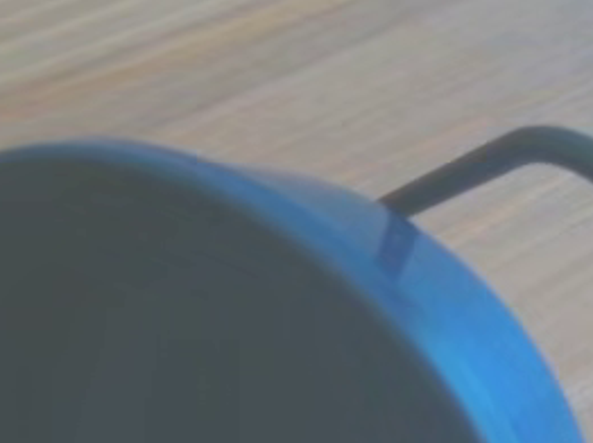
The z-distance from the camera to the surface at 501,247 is 30.0 cm.
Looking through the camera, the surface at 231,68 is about 29.9 cm away.
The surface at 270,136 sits 29.5 cm from the camera.
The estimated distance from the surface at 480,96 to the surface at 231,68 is 5.7 cm.
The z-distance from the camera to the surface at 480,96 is 31.2 cm.
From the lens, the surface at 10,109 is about 28.3 cm away.
